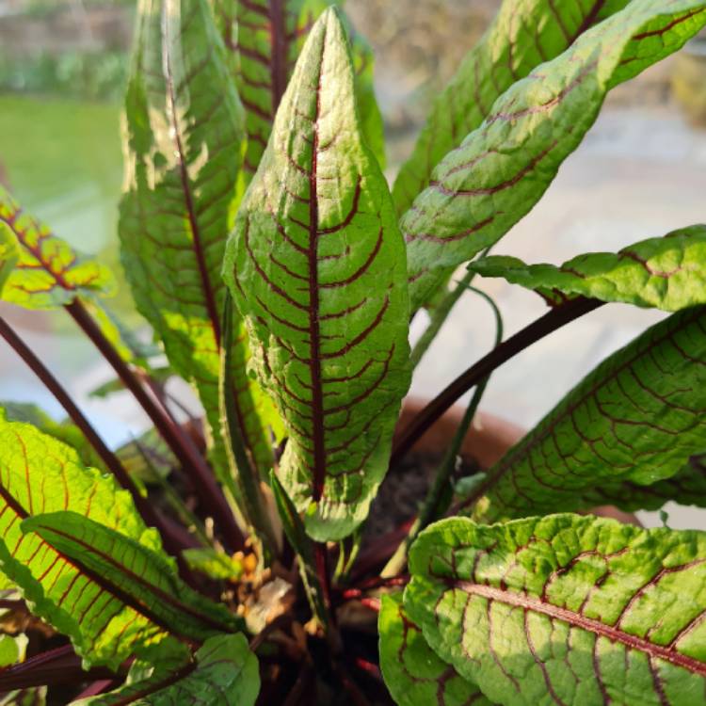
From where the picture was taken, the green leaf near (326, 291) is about 26.6 cm away.
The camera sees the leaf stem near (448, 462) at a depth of 33.3 cm.
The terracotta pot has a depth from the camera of 44.6 cm.
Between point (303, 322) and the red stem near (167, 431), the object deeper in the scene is the red stem near (167, 431).
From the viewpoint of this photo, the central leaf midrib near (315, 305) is 26.9 cm away.
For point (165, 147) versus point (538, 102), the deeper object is point (165, 147).
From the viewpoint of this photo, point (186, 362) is 36.3 cm away.
